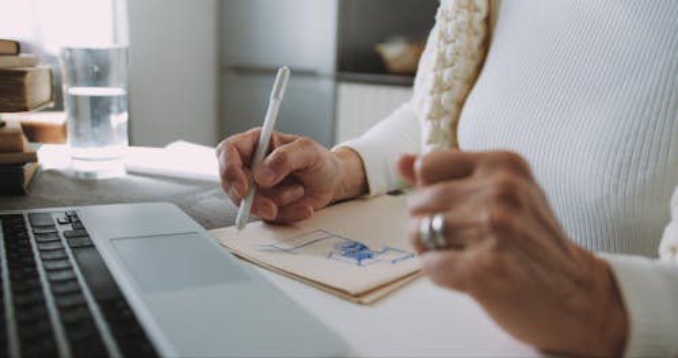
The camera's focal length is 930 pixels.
1. Judging by the image, how wide do you think the glass of water at <96, 109> is? No need to be exact. Use a full sentence.
The glass of water at <96, 109> is approximately 7 centimeters in width.
2. What would the glass of water at <96, 109> measure tip to tip? No need to be exact. Use a full sentence.
In the real world, the longest dimension of the glass of water at <96, 109> is about 14 centimeters.
3. Compute the real length of the white pen at <263, 143>. No need to be exact. Use a full sentence.
In the real world, the longest dimension of the white pen at <263, 143> is about 15 centimeters.
4. Can you tell whether the white pen at <263, 143> is broader than 2 centimeters? Write 1 for yes and 0 for no.
0
5. Camera-to-paper page at <334, 244> range? No need to be exact. Tell me briefly.
The depth of the paper page at <334, 244> is 75 centimeters.
6. Camera distance of the white pen at <263, 143>? No need to be exact. Use a full sentence.
The camera is separated from the white pen at <263, 143> by 80 centimeters.
